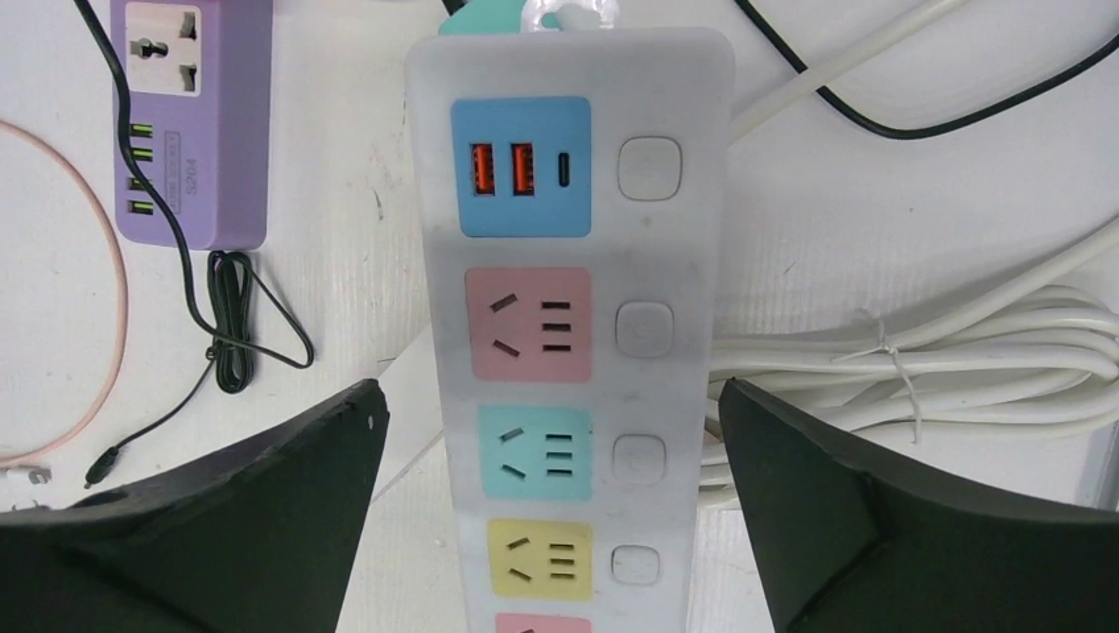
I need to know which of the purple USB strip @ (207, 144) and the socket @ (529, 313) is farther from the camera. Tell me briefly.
The purple USB strip.
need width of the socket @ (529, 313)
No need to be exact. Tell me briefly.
Maybe 3 centimetres.
